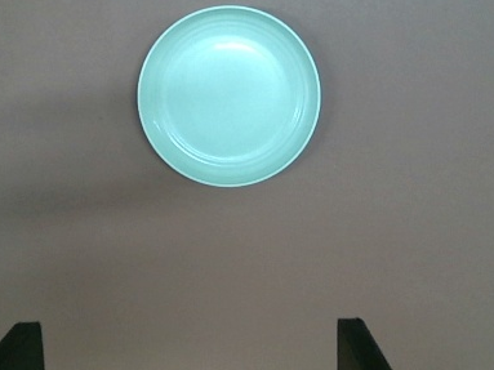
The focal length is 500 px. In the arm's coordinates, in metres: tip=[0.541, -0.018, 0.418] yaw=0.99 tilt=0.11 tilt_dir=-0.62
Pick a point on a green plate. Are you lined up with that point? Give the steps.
Green plate: at (230, 96)
Going straight down, the gripper lands at: (220, 104)
Offset right in the picture ≈ 0.011 m
Offset up in the picture ≈ 0.009 m
Picture right, in the arm's axes = (cos(yaw), sin(yaw)) = (cos(0.99), sin(0.99)) = (0.549, 0.836)
Picture up, in the arm's axes = (-sin(yaw), cos(yaw)) = (-0.836, 0.549)
Move = offset right · picture right + offset up · picture up = 0.011 · (0.549, 0.836) + 0.009 · (-0.836, 0.549) = (-0.001, 0.014) m
Goal = tip + move = (0.541, -0.018) + (-0.001, 0.014) = (0.540, -0.004) m
Distance to move = √((-0.001)² + 0.014²) = 0.014 m
Lined up (within 0.02 m)? 0.014 < 0.02, so yes
